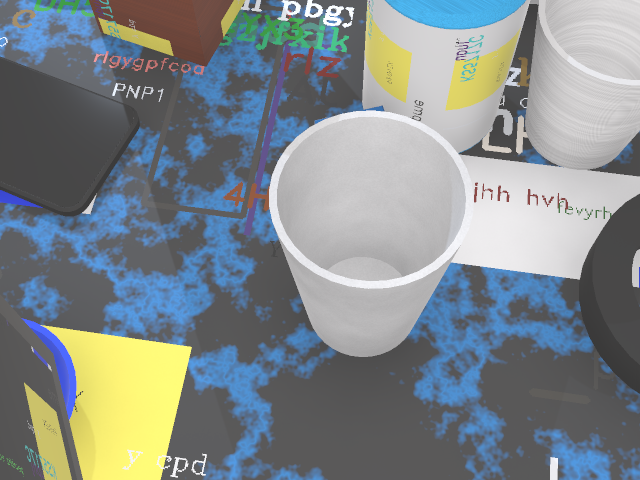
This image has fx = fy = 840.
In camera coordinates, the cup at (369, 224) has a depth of 40 cm.
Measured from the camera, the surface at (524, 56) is 48 cm away.
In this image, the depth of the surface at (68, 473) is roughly 25 cm.
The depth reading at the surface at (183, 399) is 39 cm.
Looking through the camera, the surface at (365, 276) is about 42 cm away.
